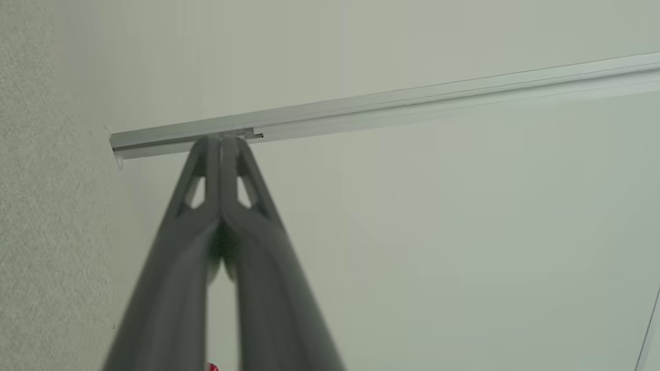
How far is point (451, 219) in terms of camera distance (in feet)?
2.971

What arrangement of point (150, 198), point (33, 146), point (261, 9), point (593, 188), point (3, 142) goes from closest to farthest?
1. point (3, 142)
2. point (33, 146)
3. point (261, 9)
4. point (150, 198)
5. point (593, 188)

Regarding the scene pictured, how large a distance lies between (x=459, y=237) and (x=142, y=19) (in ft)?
2.280

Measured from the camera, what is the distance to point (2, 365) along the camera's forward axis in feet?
0.685

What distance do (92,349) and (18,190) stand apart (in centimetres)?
13.5

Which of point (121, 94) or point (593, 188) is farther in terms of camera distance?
point (593, 188)

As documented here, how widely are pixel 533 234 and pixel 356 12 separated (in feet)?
1.833

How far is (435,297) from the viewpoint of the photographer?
1.008 meters

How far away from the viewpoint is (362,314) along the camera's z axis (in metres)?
1.014

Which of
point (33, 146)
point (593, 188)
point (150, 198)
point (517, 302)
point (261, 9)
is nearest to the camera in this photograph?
point (33, 146)

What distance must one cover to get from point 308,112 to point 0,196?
55.3 centimetres

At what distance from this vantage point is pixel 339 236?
89.4 cm

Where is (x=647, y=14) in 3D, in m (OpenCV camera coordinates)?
(0.471, -0.259, 0.732)

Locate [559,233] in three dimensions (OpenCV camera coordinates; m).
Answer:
(0.420, 0.084, 0.956)

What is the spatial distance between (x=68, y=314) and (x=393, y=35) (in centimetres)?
58.1

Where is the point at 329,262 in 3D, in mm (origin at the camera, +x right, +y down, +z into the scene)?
(-4, 148, 925)

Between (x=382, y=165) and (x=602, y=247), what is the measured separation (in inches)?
18.72

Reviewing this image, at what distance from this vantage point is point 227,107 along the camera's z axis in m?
0.704

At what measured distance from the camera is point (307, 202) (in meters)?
0.841

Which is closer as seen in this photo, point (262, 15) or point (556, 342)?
point (262, 15)

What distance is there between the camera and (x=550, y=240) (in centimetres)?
96.1

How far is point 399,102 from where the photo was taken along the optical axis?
0.751 m

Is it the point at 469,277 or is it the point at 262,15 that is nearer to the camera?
the point at 262,15
